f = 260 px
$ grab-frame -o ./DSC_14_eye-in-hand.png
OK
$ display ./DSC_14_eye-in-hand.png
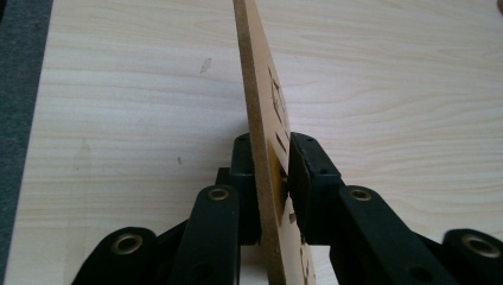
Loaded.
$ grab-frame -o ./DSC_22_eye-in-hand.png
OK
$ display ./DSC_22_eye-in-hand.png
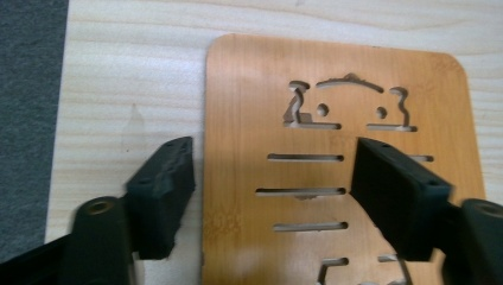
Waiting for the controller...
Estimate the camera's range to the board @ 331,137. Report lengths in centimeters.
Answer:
12.4 centimetres from the camera.
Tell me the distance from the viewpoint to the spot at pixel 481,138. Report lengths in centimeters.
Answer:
14.0 centimetres.
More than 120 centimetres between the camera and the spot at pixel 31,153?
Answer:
No.
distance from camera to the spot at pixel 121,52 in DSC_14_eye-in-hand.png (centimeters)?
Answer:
The camera is 19.3 centimetres from the spot at pixel 121,52 in DSC_14_eye-in-hand.png.
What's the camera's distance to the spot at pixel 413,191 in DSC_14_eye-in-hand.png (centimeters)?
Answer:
The spot at pixel 413,191 in DSC_14_eye-in-hand.png sits about 23.0 centimetres away.
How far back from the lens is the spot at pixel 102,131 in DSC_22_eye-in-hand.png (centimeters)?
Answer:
It's about 10.8 centimetres away.
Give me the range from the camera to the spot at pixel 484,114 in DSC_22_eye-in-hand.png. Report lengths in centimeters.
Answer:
It's about 14.3 centimetres away.
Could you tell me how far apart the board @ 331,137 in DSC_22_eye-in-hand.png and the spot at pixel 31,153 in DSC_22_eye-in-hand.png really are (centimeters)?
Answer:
Around 76.4 centimetres.
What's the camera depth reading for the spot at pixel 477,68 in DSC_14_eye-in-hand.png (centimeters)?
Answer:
Looks like 31.0 centimetres.
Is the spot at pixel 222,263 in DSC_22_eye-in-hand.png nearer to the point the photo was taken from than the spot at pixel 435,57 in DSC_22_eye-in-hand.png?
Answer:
Yes.
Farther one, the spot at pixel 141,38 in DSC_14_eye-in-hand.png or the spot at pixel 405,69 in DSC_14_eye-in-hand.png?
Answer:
The spot at pixel 405,69 in DSC_14_eye-in-hand.png is farther.
